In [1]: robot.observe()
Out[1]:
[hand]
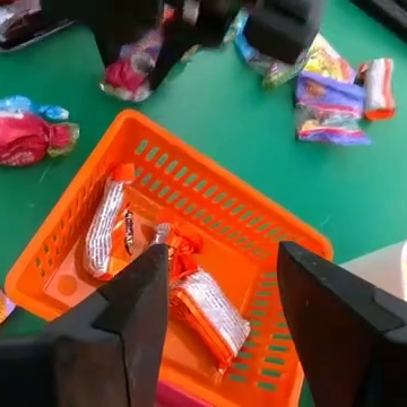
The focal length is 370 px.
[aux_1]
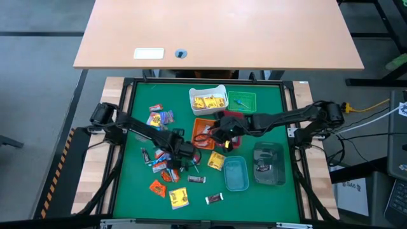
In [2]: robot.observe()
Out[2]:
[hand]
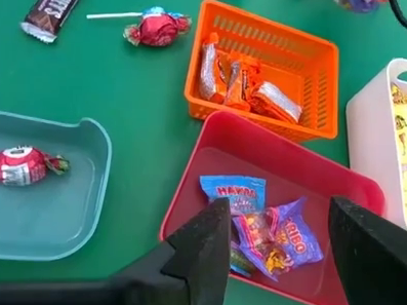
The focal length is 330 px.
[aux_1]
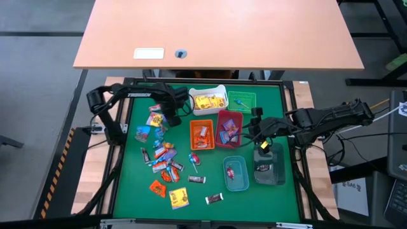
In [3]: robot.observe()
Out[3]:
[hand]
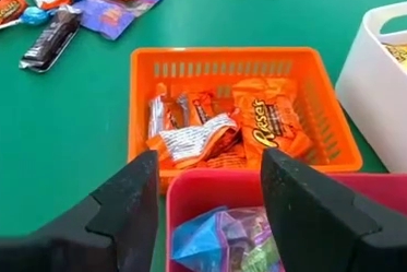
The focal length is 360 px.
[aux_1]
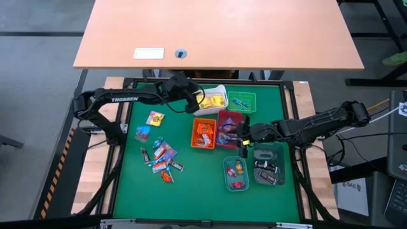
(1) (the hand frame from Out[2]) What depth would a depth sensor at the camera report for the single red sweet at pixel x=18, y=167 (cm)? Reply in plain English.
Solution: I'd say 25.3 centimetres.
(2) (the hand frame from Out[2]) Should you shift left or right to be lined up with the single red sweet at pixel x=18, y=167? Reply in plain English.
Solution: I'd say left.
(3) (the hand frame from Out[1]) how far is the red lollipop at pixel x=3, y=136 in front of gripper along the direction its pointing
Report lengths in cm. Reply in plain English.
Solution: About 10.2 centimetres.
